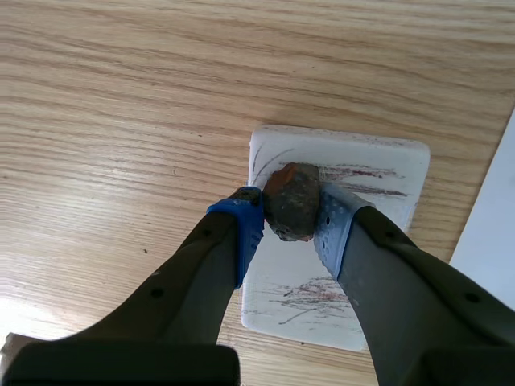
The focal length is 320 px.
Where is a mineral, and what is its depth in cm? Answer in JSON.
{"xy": [291, 200], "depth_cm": 12.8}
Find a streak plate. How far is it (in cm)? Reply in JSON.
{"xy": [377, 161], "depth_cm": 10.7}
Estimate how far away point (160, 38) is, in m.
0.11
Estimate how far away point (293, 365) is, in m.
0.18
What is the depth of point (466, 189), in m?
0.12
